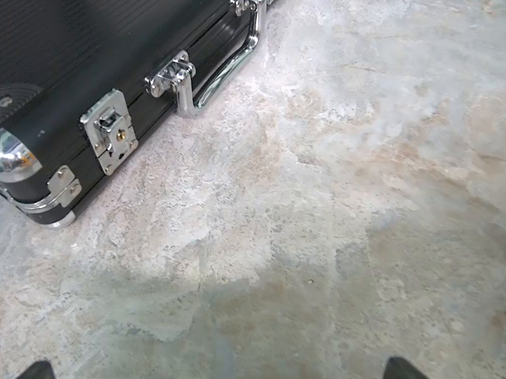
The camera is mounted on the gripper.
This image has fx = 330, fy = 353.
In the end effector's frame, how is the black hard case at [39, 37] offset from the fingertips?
left: 9.5 centimeters, up: 7.4 centimeters, forward: 12.7 centimeters
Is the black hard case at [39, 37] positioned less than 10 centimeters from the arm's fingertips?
no
